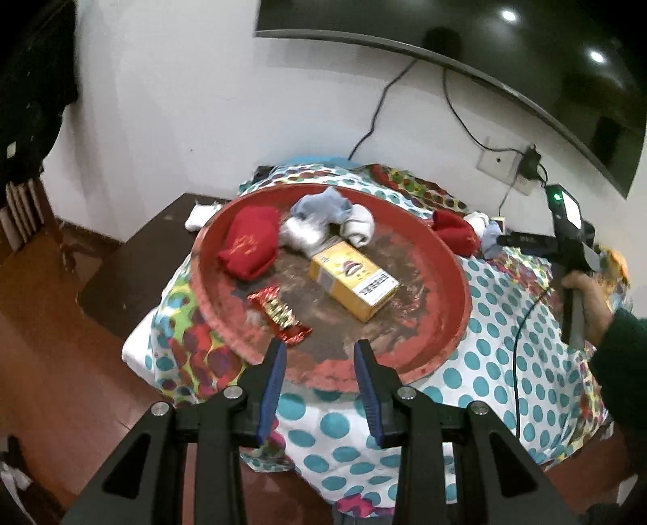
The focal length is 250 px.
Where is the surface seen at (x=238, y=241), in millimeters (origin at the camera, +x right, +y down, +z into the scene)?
(-83, -39, 245)

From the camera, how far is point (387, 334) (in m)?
0.24

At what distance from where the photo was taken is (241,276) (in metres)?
0.25

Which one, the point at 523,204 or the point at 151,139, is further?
the point at 151,139

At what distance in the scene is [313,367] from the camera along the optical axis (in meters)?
0.21

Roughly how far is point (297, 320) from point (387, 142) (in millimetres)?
437

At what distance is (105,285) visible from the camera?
0.38m

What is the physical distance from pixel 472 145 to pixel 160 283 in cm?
70.9

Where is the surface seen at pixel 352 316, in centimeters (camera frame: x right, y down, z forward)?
(3.4, 3.9, 25.3)

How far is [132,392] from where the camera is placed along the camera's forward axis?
61.0 cm

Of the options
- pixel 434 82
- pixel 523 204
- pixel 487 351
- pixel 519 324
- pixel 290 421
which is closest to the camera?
pixel 290 421

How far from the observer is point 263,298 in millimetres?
229

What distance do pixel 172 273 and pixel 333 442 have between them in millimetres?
434

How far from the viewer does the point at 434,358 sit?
0.19 meters

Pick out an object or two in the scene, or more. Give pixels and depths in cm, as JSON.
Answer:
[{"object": "red sock", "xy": [251, 246], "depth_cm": 24.3}, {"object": "yellow box", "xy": [353, 278], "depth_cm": 24.9}, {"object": "round red tray", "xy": [453, 267], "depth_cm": 29.2}, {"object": "red snack wrapper", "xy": [278, 315], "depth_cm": 21.8}]

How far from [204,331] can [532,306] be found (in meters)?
0.48

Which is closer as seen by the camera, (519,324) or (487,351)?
(487,351)

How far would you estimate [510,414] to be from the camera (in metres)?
0.18
